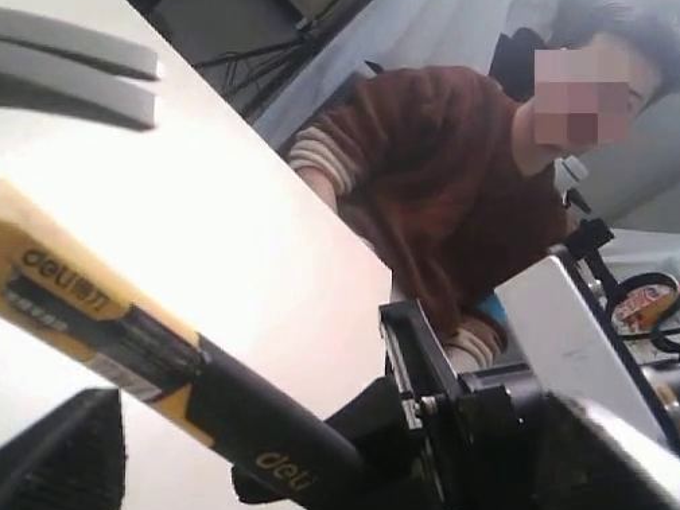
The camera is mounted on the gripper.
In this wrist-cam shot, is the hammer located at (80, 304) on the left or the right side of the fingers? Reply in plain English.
I'm going with left.

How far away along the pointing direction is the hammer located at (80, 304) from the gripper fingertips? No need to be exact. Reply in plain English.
39 mm or so.

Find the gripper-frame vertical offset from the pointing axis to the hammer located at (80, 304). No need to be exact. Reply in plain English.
Go 8 mm up.

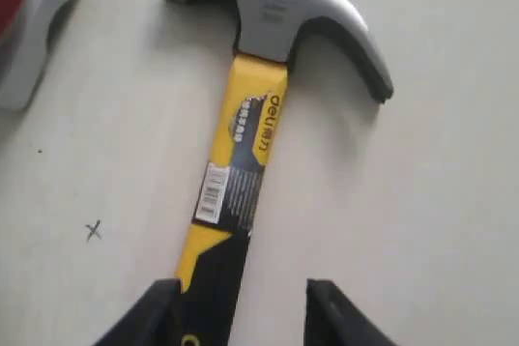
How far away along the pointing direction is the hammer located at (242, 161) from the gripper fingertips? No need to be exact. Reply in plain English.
76 mm or so.

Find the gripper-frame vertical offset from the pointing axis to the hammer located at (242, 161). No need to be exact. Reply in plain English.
Go 16 mm up.

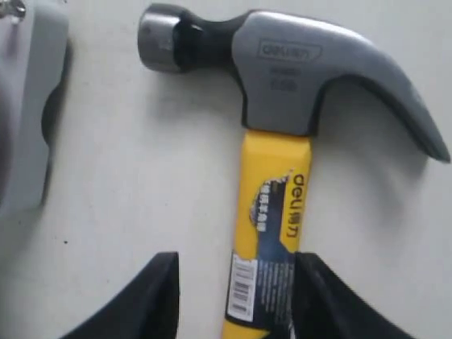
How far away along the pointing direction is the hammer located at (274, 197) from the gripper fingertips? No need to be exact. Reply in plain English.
20 mm or so.

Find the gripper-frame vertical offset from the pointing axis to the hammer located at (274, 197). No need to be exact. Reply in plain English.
Go 19 mm up.

